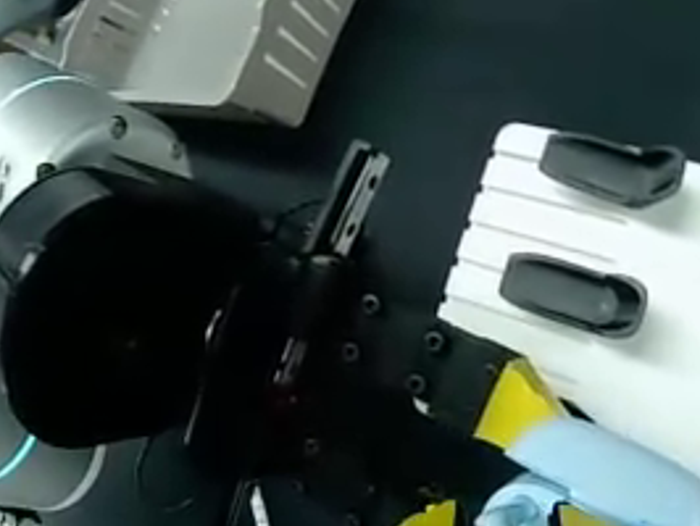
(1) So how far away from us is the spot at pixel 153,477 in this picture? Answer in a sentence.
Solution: The depth at the spot at pixel 153,477 is 0.421 m.
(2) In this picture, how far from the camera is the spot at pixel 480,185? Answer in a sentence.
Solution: Measured from the camera, the spot at pixel 480,185 is 0.292 m away.
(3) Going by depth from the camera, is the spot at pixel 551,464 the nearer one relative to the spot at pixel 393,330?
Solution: yes
